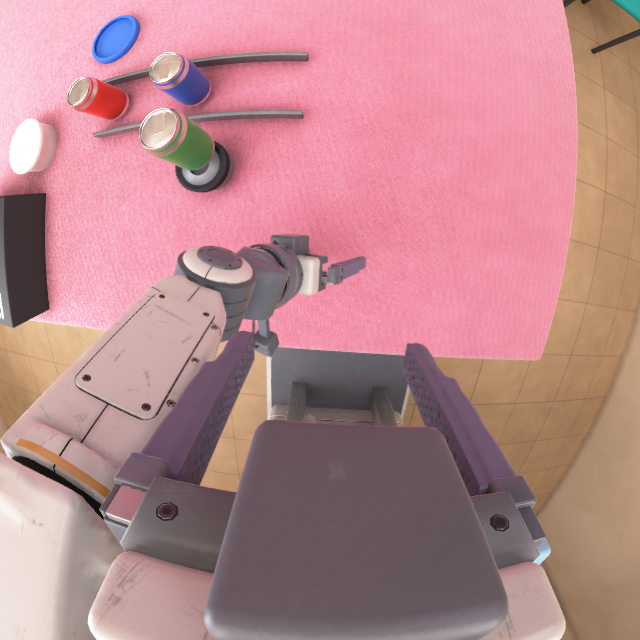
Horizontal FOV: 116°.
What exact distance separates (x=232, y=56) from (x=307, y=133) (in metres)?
0.181

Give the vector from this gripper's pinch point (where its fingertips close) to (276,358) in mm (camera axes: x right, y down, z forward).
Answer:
(-163, 123, 967)

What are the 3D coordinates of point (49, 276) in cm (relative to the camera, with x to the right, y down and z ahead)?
(-58.8, -9.5, 50.7)

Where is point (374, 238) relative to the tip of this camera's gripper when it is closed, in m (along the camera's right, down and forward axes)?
(0.080, -0.144, 0.311)

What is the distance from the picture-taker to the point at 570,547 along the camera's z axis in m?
1.357

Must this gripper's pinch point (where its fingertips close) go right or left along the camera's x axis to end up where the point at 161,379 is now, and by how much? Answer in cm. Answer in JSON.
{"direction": "left", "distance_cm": 7.8}

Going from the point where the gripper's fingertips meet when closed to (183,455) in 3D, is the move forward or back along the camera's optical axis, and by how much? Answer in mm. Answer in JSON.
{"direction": "back", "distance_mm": 91}

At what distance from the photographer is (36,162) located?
0.384 metres

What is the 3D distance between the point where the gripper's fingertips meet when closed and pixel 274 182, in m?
0.372

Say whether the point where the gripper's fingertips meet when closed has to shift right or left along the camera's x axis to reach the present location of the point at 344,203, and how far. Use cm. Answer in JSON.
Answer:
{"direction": "right", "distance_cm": 3.2}

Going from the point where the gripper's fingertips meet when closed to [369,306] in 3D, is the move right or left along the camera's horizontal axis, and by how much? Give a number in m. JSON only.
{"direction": "right", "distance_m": 0.076}

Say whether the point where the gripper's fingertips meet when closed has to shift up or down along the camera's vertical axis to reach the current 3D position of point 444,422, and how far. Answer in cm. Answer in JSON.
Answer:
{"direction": "down", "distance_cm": 2.0}

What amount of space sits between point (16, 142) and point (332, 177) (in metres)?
0.657

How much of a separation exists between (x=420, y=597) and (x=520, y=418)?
193.0cm

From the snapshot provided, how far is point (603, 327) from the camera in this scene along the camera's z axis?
1.292 metres

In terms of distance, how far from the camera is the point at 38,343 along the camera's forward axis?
1411 mm

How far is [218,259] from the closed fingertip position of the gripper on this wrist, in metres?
0.120

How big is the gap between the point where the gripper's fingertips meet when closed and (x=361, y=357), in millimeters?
976

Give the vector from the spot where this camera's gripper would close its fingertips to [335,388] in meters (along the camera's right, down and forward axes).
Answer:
(0.053, 0.241, 1.005)

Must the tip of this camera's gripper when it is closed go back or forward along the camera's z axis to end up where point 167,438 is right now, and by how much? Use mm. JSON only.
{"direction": "back", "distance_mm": 86}
